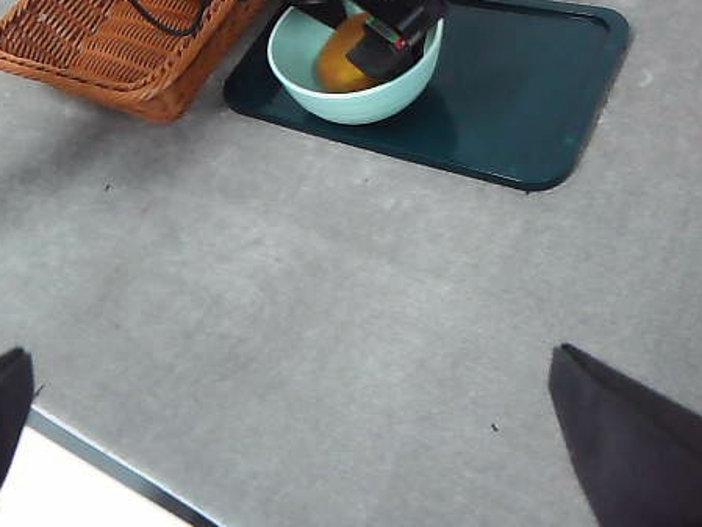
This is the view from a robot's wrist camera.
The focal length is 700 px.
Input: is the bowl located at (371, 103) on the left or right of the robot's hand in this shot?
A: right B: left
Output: A: right
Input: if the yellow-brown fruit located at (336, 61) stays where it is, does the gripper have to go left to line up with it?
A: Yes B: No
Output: B: No
